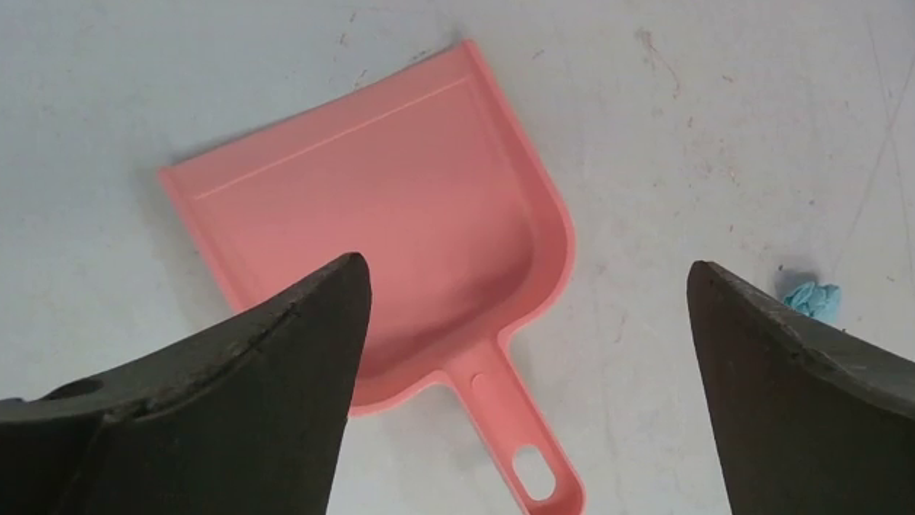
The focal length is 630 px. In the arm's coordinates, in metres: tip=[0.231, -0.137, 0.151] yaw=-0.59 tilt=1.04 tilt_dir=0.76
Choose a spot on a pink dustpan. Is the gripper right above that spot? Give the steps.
Pink dustpan: pixel (392, 216)
Spot straight below the gripper: (416, 278)
Error right in the picture ≈ -0.012 m
Error up in the picture ≈ 0.028 m
Picture right, in the arm's axes = (cos(yaw), sin(yaw)) = (cos(-0.59), sin(-0.59)) = (0.831, -0.556)
Picture up, in the arm's axes = (-sin(yaw), cos(yaw)) = (0.556, 0.831)
Move = error right × picture right + error up × picture up = -0.012 × (0.831, -0.556) + 0.028 × (0.556, 0.831) = (0.006, 0.030) m
Goal = tip + move = (0.231, -0.137) + (0.006, 0.030) = (0.237, -0.107) m
Length of the move = √(0.006² + 0.030²) = 0.031 m
Lined up (within 0.02 m)? 0.031 ≥ 0.02, so no
